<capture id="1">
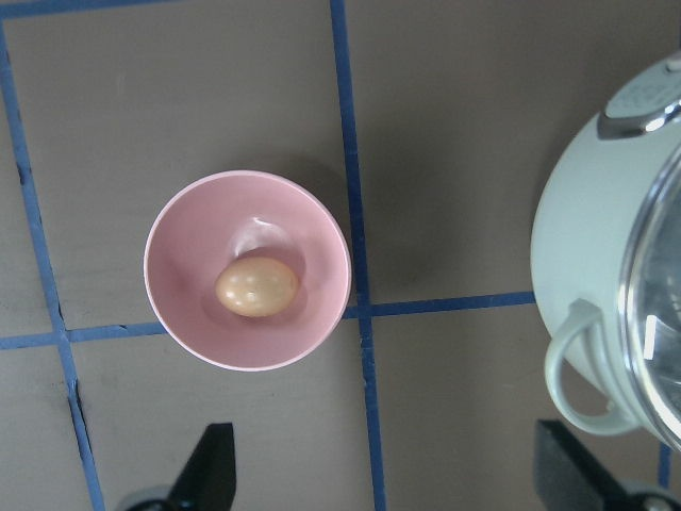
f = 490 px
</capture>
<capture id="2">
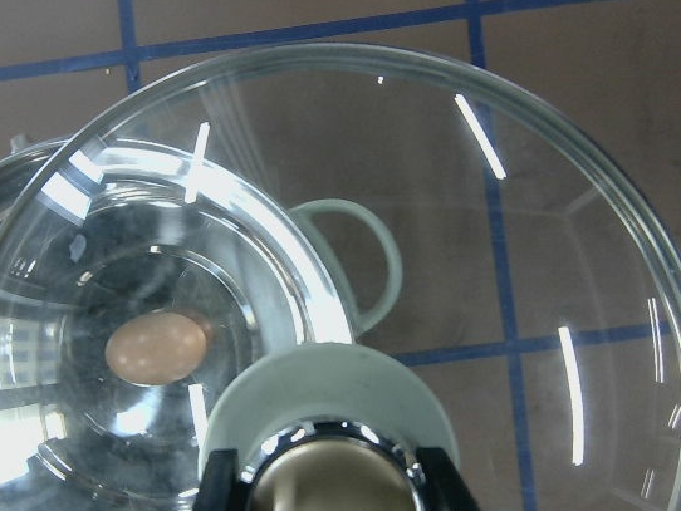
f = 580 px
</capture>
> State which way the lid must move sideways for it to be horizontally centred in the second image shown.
left
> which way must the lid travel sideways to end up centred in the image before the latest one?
left
